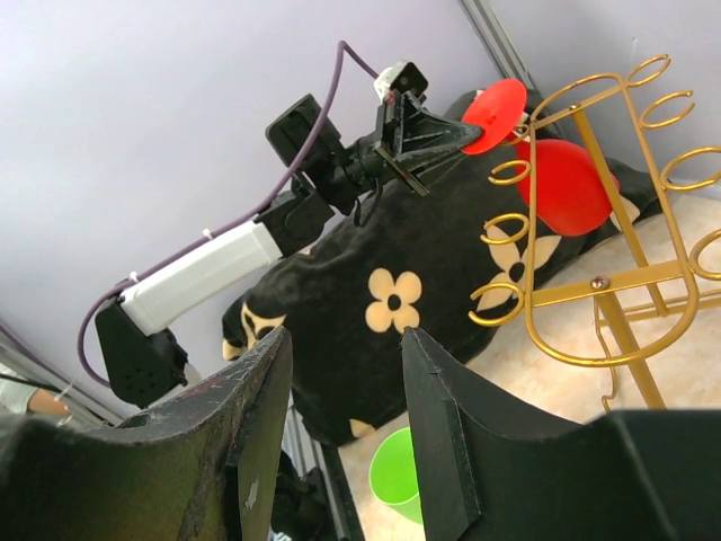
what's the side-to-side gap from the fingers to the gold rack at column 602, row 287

130 millimetres to the right

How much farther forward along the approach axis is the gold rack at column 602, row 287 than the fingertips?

60 millimetres

